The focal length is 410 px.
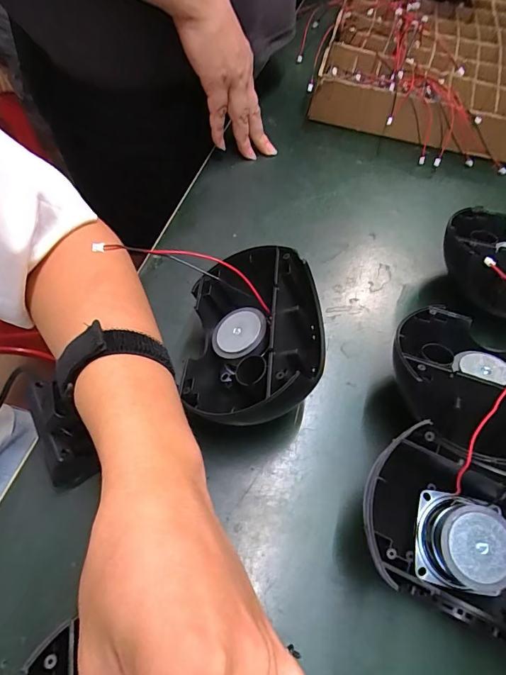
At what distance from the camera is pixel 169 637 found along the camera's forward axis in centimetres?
13.2

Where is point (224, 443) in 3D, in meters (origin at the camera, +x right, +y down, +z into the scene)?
(-0.021, 0.077, 0.302)

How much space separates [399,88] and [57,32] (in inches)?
14.28

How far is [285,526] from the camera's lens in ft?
0.89

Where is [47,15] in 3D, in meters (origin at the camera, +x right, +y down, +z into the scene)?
(-0.203, -0.318, 0.408)

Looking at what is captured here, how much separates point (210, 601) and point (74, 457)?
14.8cm

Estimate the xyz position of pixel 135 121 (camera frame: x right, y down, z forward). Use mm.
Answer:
(-133, -244, 466)

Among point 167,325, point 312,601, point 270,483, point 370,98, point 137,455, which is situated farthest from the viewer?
point 370,98

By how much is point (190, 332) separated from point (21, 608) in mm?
212

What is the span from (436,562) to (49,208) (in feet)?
1.10

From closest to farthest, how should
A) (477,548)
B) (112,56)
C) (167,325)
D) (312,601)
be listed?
(477,548) → (312,601) → (167,325) → (112,56)

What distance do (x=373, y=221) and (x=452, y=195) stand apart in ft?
0.34

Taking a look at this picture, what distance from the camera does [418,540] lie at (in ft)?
0.81

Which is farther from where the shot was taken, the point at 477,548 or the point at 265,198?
the point at 265,198

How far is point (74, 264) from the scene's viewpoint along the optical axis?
0.933 feet

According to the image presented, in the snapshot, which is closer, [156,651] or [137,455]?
[156,651]

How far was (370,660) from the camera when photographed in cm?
23.7

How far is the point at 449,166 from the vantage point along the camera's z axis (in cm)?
47.1

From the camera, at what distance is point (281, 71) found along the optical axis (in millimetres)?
573

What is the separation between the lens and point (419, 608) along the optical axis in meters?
0.26

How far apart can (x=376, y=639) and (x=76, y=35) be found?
56.9cm

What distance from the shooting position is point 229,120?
453 mm

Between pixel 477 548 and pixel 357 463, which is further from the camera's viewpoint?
pixel 357 463
